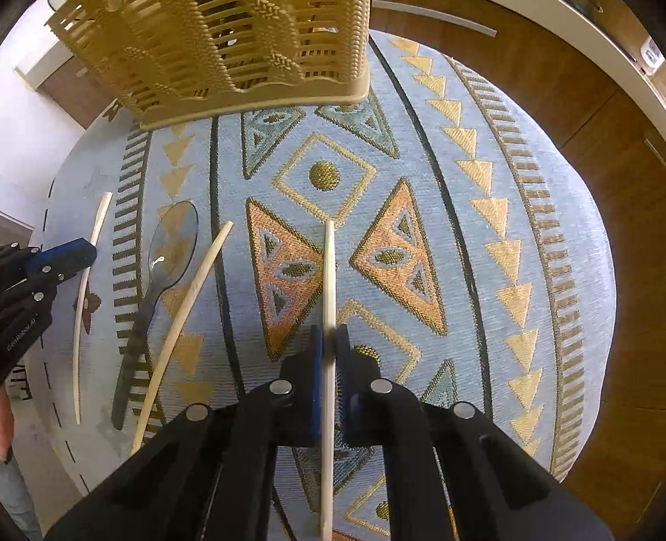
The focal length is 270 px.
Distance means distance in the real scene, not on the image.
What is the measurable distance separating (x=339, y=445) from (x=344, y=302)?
0.078 metres

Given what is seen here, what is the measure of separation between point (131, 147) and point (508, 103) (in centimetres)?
31.4

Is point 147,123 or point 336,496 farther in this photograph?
point 147,123

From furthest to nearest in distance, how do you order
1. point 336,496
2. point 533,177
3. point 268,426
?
1. point 533,177
2. point 336,496
3. point 268,426

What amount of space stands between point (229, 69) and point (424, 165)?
127 millimetres

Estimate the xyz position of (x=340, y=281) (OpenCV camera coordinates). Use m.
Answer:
(0.004, 0.005, 0.135)

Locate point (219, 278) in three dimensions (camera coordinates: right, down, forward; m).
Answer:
(-0.062, 0.004, 0.137)

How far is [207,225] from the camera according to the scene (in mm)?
143

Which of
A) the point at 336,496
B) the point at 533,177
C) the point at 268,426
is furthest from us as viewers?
the point at 533,177

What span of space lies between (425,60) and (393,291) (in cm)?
19.1

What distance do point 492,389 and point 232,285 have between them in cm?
15.8

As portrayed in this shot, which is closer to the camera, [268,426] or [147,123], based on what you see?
[268,426]

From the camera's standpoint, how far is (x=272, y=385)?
0.079 m

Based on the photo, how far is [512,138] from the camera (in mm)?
147

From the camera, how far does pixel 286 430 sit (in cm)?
6.6

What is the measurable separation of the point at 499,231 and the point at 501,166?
0.158ft

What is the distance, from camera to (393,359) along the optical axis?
0.128 metres

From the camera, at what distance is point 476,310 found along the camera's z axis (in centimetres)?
13.0

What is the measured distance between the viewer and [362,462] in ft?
0.388

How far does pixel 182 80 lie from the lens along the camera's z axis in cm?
10.9

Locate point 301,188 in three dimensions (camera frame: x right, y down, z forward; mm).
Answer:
(-18, -46, 144)

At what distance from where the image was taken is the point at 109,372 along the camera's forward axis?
12.9 cm

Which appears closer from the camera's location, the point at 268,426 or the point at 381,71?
the point at 268,426
